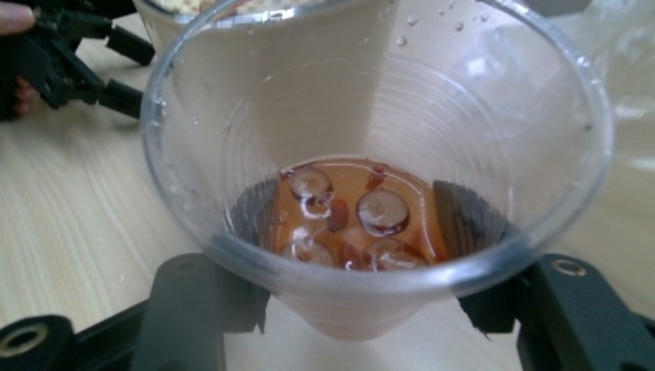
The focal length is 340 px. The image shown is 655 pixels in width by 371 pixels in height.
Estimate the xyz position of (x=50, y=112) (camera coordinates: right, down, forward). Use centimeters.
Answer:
(-25.2, -6.7, 30.4)

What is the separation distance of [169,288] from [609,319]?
76mm

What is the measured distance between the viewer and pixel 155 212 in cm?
23.4

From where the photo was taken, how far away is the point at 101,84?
0.252 meters

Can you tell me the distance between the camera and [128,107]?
0.897 feet

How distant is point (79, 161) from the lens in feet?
0.868

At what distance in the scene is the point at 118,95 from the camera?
26.2 cm

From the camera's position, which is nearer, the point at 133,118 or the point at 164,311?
the point at 164,311

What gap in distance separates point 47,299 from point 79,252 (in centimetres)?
3.0

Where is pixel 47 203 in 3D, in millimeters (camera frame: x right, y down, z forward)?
(-200, 13, 238)

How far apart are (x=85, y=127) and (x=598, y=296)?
1.160 ft

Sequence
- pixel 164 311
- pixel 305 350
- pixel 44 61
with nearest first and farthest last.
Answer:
pixel 164 311 < pixel 305 350 < pixel 44 61

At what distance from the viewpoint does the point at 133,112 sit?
10.95 inches

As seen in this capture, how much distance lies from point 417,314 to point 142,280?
6.45 inches

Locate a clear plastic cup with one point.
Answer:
[371,155]

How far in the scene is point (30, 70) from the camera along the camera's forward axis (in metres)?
0.238

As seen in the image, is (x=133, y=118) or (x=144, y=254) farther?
(x=133, y=118)

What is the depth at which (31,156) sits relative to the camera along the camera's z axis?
268 mm
